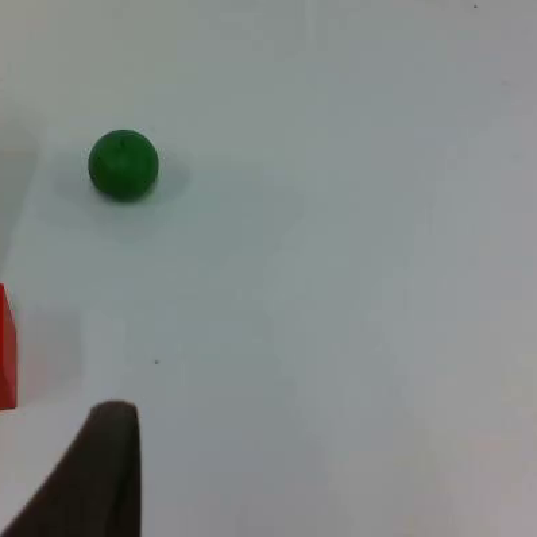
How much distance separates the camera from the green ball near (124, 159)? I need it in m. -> Around 0.501 m.
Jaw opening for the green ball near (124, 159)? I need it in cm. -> Around 4.3 cm.
